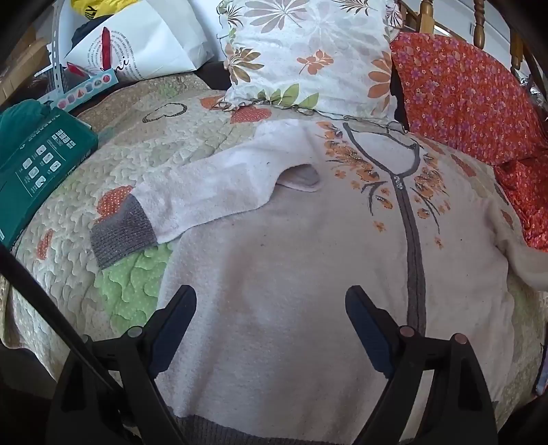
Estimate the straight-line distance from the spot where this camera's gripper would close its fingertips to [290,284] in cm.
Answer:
3.9

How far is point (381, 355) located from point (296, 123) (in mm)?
394

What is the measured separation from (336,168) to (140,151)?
31.6 cm

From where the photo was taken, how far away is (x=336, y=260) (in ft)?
0.603

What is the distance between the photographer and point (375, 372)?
11.7 centimetres

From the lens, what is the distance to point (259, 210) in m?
0.224

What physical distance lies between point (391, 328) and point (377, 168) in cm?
28.9

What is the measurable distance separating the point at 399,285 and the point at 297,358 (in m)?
0.116

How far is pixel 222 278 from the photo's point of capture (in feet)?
0.533

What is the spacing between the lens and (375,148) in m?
0.336

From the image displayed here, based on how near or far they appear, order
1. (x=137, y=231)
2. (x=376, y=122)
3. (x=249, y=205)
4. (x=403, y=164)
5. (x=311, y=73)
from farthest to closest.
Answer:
(x=376, y=122) > (x=311, y=73) > (x=403, y=164) > (x=249, y=205) > (x=137, y=231)

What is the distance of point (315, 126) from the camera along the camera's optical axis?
36.7 cm

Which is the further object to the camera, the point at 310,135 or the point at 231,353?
the point at 310,135

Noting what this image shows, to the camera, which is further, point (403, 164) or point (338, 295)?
point (403, 164)

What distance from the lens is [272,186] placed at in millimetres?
232

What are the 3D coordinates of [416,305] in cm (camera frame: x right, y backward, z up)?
(13.4, -15.0, -7.0)

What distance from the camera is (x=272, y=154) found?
255 millimetres

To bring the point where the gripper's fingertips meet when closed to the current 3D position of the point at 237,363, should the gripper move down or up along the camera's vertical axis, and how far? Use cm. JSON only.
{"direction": "down", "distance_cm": 5.7}

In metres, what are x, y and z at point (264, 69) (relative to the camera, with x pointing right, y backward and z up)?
(-0.015, -0.376, 0.363)

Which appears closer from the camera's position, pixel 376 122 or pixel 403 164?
pixel 403 164

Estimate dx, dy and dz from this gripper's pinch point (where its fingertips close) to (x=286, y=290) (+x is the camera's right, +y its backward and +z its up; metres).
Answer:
(0.012, -0.031, -0.013)

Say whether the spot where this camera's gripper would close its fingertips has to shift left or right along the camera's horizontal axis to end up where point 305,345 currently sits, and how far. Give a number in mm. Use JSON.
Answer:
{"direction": "right", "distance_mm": 25}

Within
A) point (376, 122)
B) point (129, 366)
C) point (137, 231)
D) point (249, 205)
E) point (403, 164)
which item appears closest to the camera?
point (129, 366)

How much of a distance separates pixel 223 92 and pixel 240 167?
1.333 ft

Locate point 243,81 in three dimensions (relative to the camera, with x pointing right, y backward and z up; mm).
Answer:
(-64, -400, 347)

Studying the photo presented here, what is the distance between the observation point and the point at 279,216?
219mm

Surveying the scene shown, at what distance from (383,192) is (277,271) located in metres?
0.192
